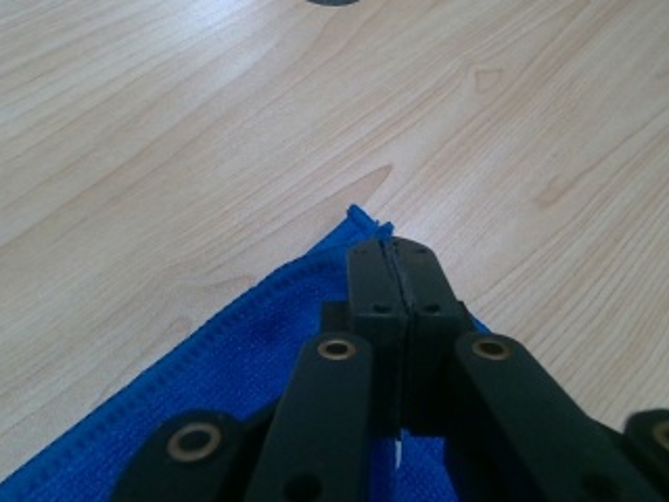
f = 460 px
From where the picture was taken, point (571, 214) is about 0.187 m away.
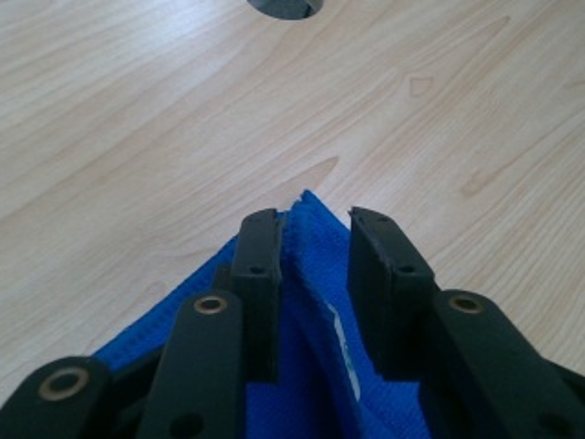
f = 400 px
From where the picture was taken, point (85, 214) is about 0.155 m away.
